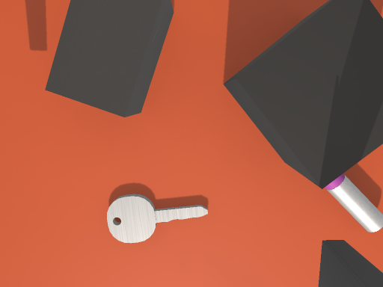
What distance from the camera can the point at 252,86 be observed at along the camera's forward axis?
0.358 feet

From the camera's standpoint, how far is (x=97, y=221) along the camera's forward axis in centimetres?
16.5

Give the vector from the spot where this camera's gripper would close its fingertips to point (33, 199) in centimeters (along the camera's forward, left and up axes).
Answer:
(5.6, 6.4, 1.4)

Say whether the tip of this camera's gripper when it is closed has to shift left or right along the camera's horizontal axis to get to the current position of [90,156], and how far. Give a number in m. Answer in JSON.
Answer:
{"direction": "left", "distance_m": 0.035}

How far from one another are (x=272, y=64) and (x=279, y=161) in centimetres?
6.4

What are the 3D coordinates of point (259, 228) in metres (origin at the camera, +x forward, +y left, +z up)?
(0.165, -0.033, -0.042)

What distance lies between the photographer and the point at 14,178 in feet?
0.53

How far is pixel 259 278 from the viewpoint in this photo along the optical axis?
16.8 cm

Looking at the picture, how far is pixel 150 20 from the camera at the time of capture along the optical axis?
0.380 feet

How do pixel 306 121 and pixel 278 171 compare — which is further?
pixel 278 171

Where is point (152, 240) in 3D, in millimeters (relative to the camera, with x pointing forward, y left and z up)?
(166, 19, -48)

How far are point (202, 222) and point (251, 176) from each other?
0.108 feet

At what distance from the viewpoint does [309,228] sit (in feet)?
0.54

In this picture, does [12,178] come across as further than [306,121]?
Yes

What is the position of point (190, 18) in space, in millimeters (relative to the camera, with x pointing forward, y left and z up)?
(152, 1, 56)

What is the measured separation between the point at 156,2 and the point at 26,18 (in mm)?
73

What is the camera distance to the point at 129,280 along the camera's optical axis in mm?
169

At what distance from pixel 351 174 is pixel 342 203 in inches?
0.62

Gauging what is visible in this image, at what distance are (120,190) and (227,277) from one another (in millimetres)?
69

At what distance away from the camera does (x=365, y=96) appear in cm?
10.9

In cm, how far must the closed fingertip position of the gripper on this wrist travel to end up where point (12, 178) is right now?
9.5

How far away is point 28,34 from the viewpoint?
153 millimetres

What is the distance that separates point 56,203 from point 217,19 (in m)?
0.12
